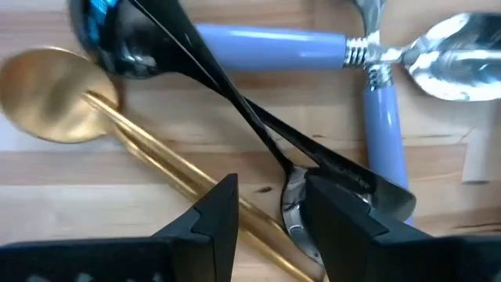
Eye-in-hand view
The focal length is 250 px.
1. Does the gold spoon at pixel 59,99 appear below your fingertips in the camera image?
No.
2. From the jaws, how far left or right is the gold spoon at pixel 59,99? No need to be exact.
4 inches left, more or less.
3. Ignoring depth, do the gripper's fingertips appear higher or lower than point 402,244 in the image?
In the image, the gripper's fingertips appear higher than point 402,244.
